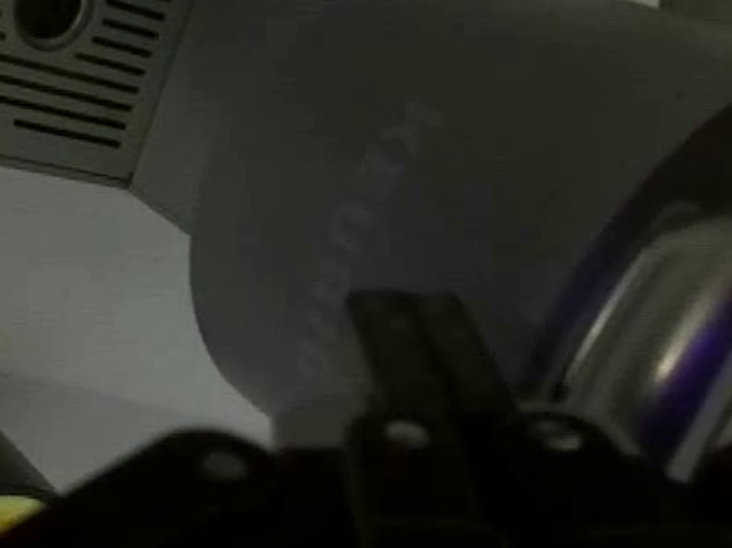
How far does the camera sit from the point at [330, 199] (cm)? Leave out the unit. 25.1
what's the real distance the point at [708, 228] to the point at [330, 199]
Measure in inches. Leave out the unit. 2.8
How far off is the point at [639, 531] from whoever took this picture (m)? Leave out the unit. 0.110
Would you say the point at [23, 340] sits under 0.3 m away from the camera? no
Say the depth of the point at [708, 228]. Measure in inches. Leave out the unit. 8.3
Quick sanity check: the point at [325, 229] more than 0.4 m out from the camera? no
